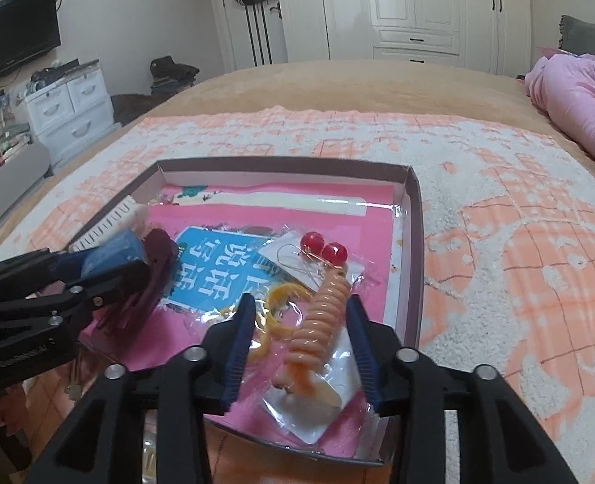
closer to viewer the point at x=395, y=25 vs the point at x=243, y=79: the point at x=243, y=79
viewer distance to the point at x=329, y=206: 10 inches
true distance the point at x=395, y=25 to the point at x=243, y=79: 68 inches
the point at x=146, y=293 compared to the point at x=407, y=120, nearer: the point at x=146, y=293
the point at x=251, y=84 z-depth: 33 inches
